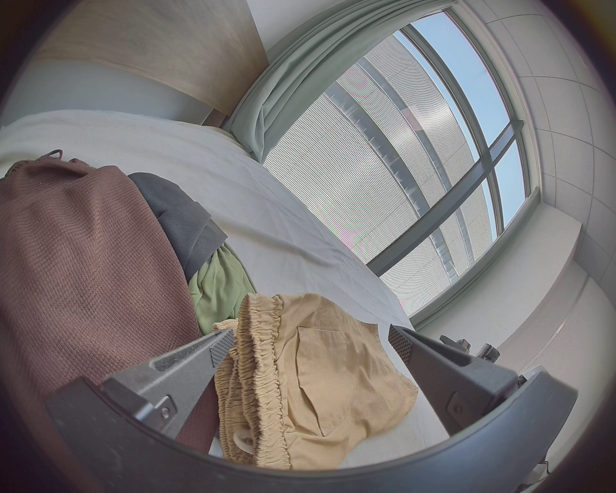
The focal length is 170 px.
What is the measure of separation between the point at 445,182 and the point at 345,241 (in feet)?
3.442

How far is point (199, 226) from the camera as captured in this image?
169 millimetres

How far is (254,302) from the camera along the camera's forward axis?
0.122 meters

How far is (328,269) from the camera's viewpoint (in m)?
0.535

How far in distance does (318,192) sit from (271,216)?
0.741m

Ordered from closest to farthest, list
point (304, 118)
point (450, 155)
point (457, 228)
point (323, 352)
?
point (323, 352) < point (304, 118) < point (450, 155) < point (457, 228)

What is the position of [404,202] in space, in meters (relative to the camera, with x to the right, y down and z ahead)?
(0.785, -0.365, 1.211)

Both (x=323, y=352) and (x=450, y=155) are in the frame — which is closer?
(x=323, y=352)

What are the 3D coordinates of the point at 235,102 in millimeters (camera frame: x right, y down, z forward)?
(-394, -789, 684)

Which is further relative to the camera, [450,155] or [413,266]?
[413,266]

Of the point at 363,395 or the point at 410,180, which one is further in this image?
the point at 410,180

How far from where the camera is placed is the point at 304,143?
950 mm

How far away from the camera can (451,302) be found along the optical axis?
1.496 metres

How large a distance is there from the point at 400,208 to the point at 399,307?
808mm

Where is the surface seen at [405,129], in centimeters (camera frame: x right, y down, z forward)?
(69.5, -83.9, 92.9)

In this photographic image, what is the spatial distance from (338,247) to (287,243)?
55.6cm

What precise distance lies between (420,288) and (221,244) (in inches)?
76.48

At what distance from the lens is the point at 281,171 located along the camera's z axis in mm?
1032

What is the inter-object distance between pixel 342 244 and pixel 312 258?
2.273 ft

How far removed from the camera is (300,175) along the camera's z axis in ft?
3.465

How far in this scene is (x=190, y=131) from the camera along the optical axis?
408 mm

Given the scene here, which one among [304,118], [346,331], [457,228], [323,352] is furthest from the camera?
[457,228]

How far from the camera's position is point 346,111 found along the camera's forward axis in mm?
869
